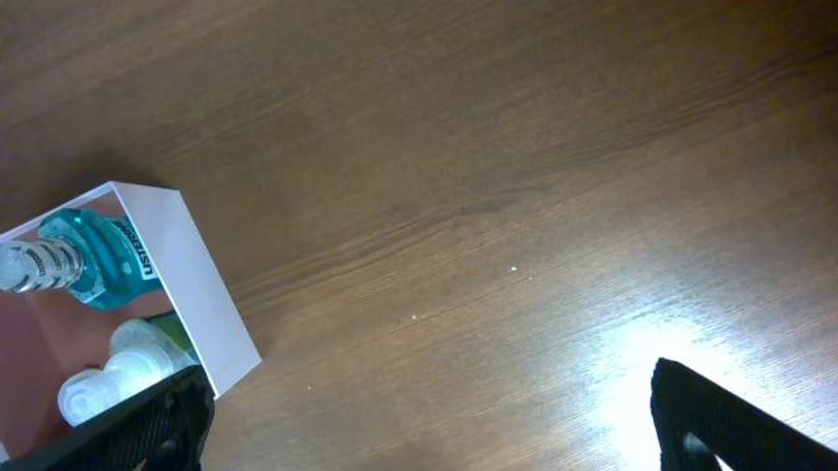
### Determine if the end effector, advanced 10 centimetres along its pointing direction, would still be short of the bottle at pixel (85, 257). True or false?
True.

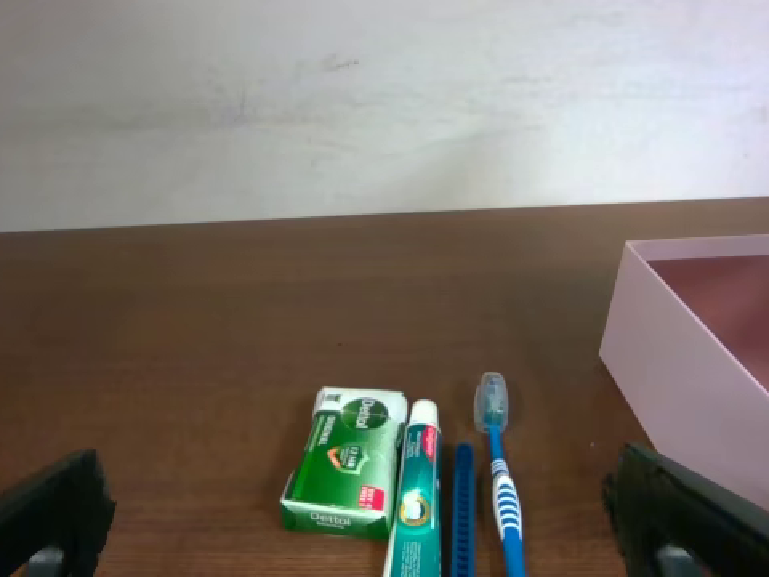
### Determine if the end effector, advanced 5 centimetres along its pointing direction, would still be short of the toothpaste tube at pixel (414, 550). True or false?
True.

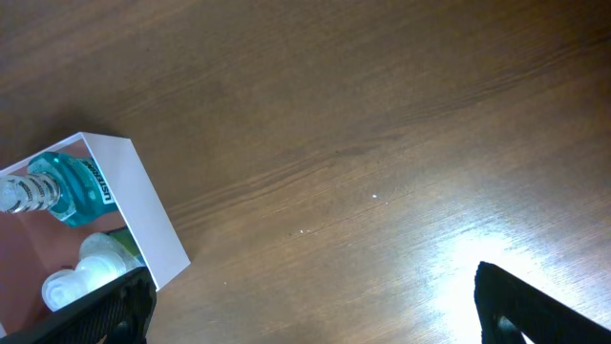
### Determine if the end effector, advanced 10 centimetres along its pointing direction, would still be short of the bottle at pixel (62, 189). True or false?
True.

